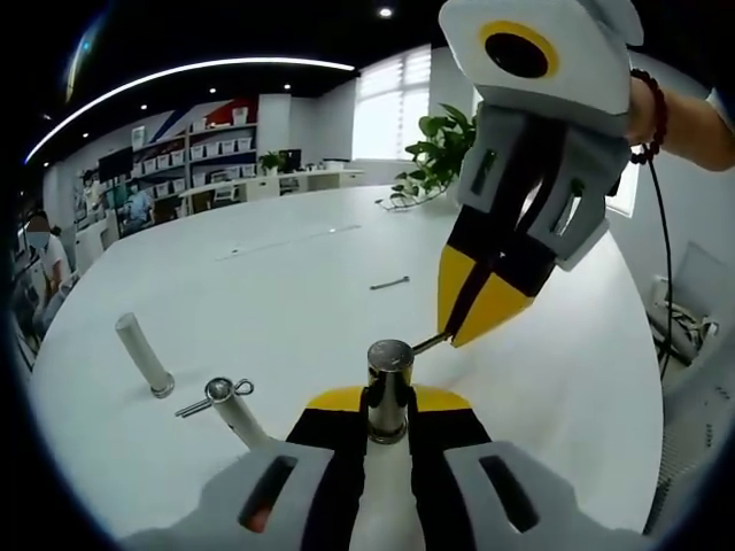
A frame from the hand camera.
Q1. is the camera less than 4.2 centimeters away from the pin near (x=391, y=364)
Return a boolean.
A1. False

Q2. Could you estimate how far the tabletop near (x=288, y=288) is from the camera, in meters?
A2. 0.265

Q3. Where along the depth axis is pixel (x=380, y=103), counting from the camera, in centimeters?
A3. 316.8

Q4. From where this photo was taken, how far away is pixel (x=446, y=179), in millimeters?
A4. 655

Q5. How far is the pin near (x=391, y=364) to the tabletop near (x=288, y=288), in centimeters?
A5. 20.3

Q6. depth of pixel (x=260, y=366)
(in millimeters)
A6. 161

